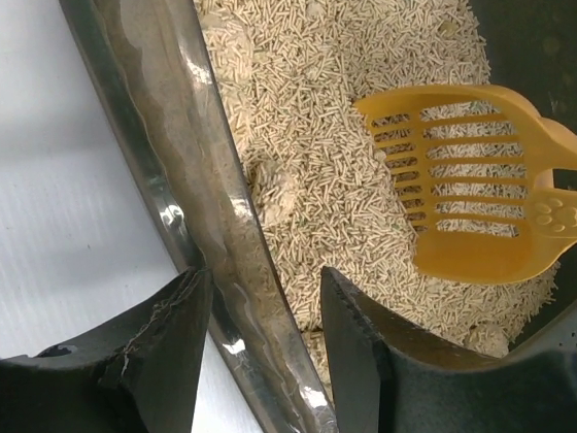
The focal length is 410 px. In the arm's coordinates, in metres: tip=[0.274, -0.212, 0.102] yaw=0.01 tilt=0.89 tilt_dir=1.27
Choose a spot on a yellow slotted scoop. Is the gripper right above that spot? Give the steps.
Yellow slotted scoop: pixel (556, 221)
Where the gripper would land: (263, 274)
Gap right in the image ~ 0.125 m
Gap up in the image ~ 0.019 m
Image right, in the arm's axes = (cos(yaw), sin(yaw)) = (cos(0.01), sin(0.01)) = (1.000, 0.010)
Image up, in the arm's axes = (-sin(yaw), cos(yaw)) = (-0.010, 1.000)
Move = gap right * image right + gap up * image up = 0.125 * (1.000, 0.010) + 0.019 * (-0.010, 1.000) = (0.125, 0.020) m
Target = tip + move = (0.274, -0.212) + (0.125, 0.020) = (0.399, -0.192) m
Length of the move = sqrt(0.125**2 + 0.020**2) = 0.127 m
Lined up (within 0.02 m)? 0.127 >= 0.02, so no
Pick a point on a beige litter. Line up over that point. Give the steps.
Beige litter: pixel (302, 43)
Where the gripper would land: (263, 274)
Gap right in the image ~ 0.047 m
Gap up in the image ~ 0.116 m
Image right, in the arm's axes = (cos(yaw), sin(yaw)) = (cos(0.01), sin(0.01)) = (1.000, 0.010)
Image up, in the arm's axes = (-sin(yaw), cos(yaw)) = (-0.010, 1.000)
Move = gap right * image right + gap up * image up = 0.047 * (1.000, 0.010) + 0.116 * (-0.010, 1.000) = (0.046, 0.116) m
Target = tip + move = (0.274, -0.212) + (0.046, 0.116) = (0.320, -0.096) m
Length of the move = sqrt(0.046**2 + 0.116**2) = 0.125 m
Lined up before the move (within 0.02 m)? 0.125 >= 0.02, so no
